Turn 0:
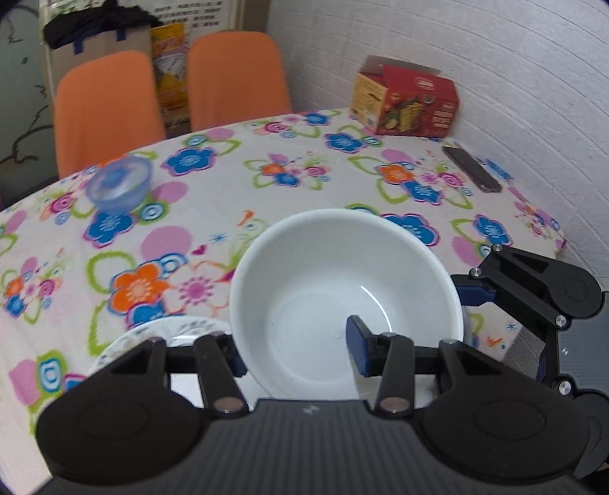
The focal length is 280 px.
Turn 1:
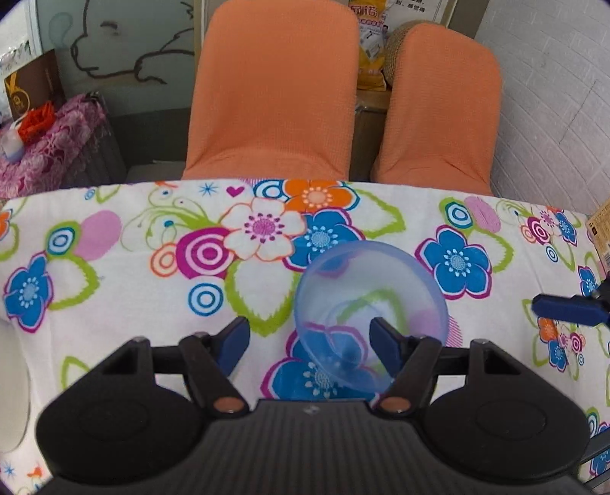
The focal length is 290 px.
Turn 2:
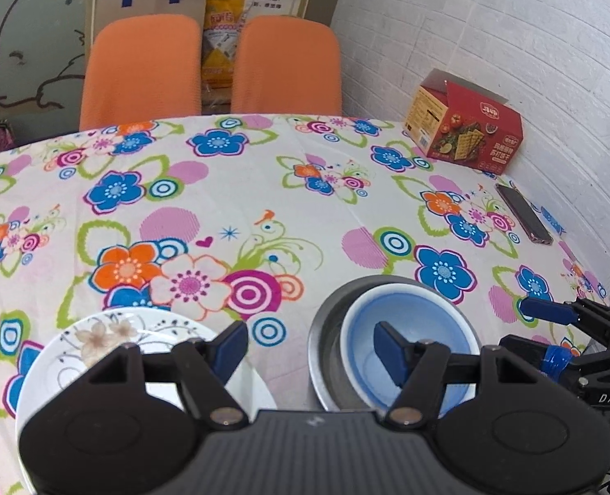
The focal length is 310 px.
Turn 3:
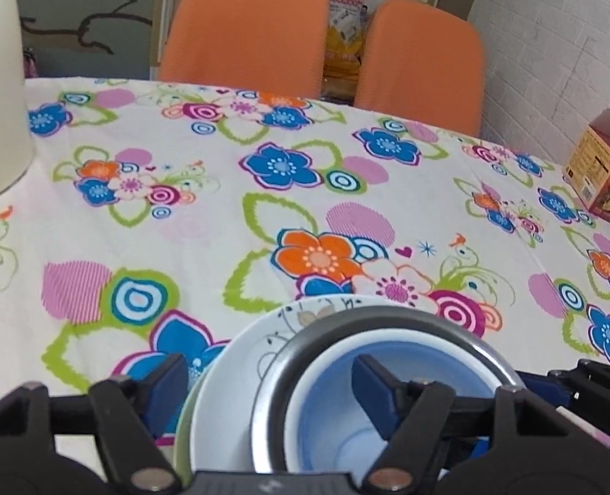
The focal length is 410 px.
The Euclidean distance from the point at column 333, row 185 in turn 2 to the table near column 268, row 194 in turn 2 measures 9 cm.
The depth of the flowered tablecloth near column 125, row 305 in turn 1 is 18 cm.
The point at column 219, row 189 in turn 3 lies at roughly 34 cm from the camera.
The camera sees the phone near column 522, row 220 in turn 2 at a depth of 45 cm.
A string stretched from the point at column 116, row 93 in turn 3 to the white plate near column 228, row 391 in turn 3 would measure 42 cm.
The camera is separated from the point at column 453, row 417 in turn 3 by 9 cm.
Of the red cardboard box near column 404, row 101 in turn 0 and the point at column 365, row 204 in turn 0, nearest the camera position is the point at column 365, row 204 in turn 0.
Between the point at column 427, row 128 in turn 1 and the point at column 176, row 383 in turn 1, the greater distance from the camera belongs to the point at column 427, row 128 in turn 1.
